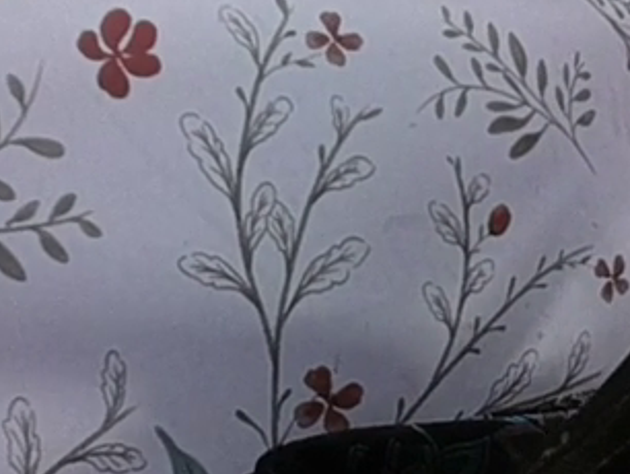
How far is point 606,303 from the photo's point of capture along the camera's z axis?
0.551 ft

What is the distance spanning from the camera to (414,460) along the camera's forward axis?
13.2cm

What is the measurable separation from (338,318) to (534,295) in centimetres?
5.0

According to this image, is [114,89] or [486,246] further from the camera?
[486,246]

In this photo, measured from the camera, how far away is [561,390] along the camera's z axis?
0.160 meters

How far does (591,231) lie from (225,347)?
0.097m

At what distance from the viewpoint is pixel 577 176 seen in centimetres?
16.9

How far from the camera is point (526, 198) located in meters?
0.162

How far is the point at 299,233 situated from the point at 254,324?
0.066 ft

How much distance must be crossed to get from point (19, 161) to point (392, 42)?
3.29 inches

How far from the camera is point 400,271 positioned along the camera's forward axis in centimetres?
14.7

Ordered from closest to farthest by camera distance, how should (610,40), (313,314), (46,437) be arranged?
(46,437)
(313,314)
(610,40)

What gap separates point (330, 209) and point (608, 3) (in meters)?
0.108

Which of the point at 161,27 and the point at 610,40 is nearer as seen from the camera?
the point at 161,27

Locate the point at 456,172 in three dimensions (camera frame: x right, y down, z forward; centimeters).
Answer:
(3.2, -1.5, 15.5)

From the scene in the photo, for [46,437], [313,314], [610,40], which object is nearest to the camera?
[46,437]

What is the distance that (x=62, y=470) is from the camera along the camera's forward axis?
0.118 metres

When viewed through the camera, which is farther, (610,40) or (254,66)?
(610,40)

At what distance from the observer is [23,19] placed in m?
0.124

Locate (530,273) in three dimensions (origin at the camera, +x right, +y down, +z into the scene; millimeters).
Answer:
(50, 9, 160)

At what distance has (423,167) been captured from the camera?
15.2cm

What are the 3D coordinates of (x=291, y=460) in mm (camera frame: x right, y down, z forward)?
(-5, 41, 125)

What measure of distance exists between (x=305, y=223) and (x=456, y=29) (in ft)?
0.201
